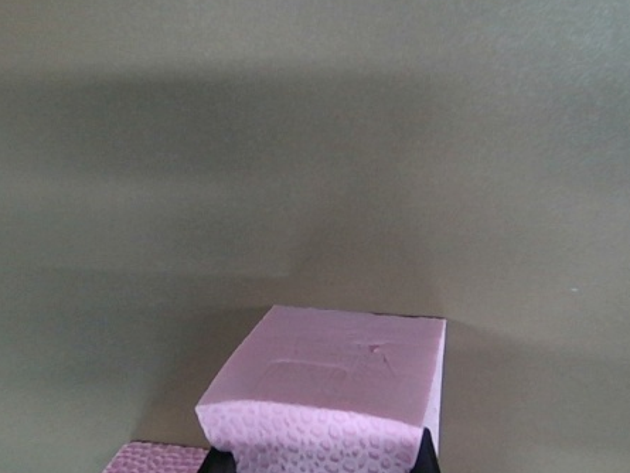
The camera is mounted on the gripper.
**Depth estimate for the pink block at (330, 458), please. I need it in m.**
0.132 m.

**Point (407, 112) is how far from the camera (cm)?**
16.1 cm.

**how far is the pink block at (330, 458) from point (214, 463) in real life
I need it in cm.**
2.9 cm.

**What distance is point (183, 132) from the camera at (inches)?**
7.0 in.

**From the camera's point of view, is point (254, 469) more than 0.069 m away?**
Yes.

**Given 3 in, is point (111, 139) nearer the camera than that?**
No.

